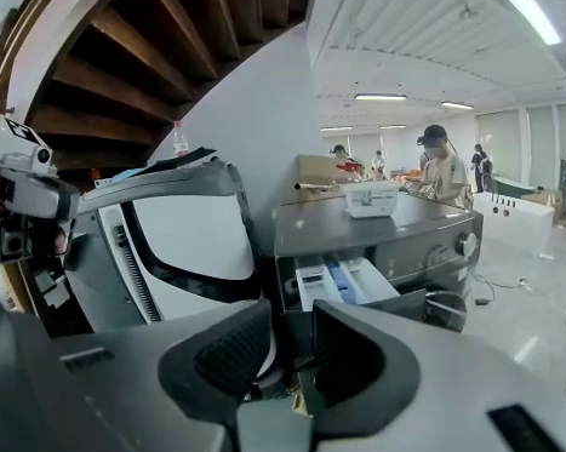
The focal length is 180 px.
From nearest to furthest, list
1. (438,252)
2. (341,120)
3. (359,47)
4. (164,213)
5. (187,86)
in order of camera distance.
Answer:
(438,252)
(164,213)
(187,86)
(359,47)
(341,120)

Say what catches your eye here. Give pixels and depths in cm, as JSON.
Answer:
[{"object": "drawer", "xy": [346, 276], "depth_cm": 34.9}]

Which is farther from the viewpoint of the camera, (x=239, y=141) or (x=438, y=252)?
(x=239, y=141)

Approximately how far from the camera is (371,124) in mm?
4479

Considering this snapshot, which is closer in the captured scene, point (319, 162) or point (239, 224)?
point (239, 224)

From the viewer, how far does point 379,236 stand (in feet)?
1.193

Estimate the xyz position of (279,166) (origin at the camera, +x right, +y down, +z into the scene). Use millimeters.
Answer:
(-37, -560, 1662)

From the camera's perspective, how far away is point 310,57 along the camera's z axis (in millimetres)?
1657

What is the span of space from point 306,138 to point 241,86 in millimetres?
773

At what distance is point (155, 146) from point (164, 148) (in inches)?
3.43

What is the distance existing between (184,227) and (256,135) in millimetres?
1362

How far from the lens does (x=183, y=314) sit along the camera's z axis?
1.596 ft

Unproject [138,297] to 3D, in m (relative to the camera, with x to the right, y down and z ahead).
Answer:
(-0.418, 0.213, 0.441)

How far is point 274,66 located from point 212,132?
85.5cm

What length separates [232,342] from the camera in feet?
0.259

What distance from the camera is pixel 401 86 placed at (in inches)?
109.24

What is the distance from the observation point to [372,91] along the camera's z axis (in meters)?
3.050

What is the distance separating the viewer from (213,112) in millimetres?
1416
